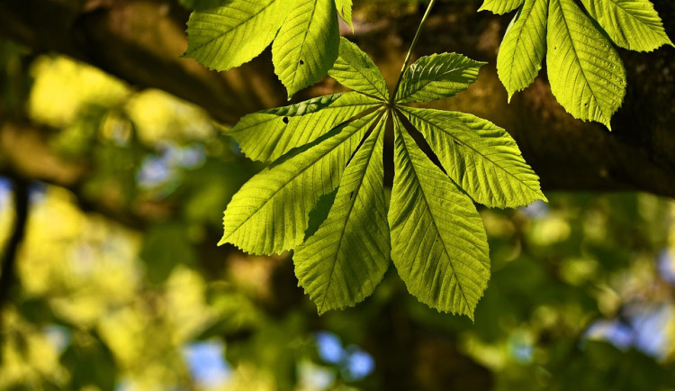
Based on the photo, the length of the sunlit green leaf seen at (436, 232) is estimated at 6 inches.
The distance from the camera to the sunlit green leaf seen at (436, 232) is 27 inches.
